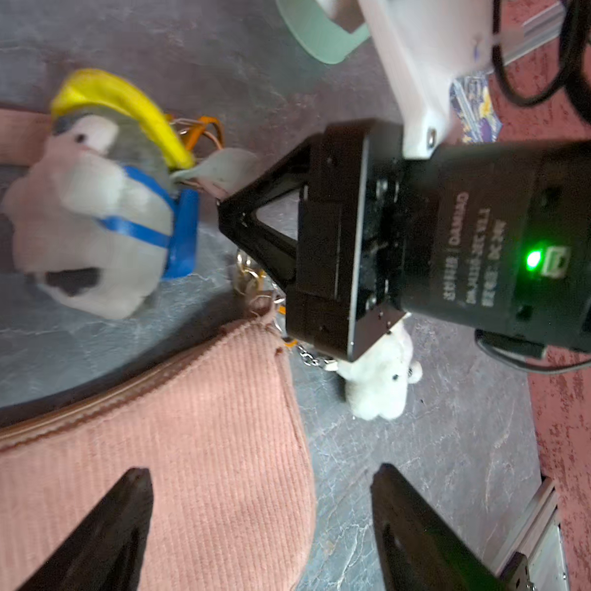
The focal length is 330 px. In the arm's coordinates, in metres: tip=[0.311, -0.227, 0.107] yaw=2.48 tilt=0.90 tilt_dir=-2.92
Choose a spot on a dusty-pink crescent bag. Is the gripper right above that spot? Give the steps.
Dusty-pink crescent bag: at (149, 439)
Where the gripper would land: (155, 434)
Offset right in the image ≈ -0.002 m
Offset up in the image ≈ -0.002 m
Image right, in the arm's axes = (cos(yaw), sin(yaw)) = (cos(2.48), sin(2.48)) = (-0.789, 0.614)
Image up, in the arm's axes = (-sin(yaw), cos(yaw)) = (-0.614, -0.789)
Move = offset right · image right + offset up · image up = -0.002 · (-0.789, 0.614) + (-0.002) · (-0.614, -0.789) = (0.003, 0.000) m
Target = tip + move = (0.311, -0.227) + (0.003, 0.000) = (0.314, -0.227) m
Length of the move = √(0.003² + 0.000²) = 0.003 m
Lined up (within 0.02 m)? 0.003 < 0.02, so yes
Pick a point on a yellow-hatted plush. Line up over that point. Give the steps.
Yellow-hatted plush: at (92, 205)
Where the gripper would land: (155, 434)
Offset right in the image ≈ -0.043 m
Offset up in the image ≈ 0.080 m
Image right, in the arm's axes = (cos(yaw), sin(yaw)) = (cos(2.48), sin(2.48)) = (-0.789, 0.614)
Image up, in the arm's axes = (-sin(yaw), cos(yaw)) = (-0.614, -0.789)
Move = offset right · image right + offset up · image up = -0.043 · (-0.789, 0.614) + 0.080 · (-0.614, -0.789) = (-0.015, -0.090) m
Target = tip + move = (0.311, -0.227) + (-0.015, -0.090) = (0.296, -0.317) m
Length of the move = √((-0.015)² + (-0.090)²) = 0.091 m
Lined up already (within 0.02 m)? 0.091 ≥ 0.02, so no
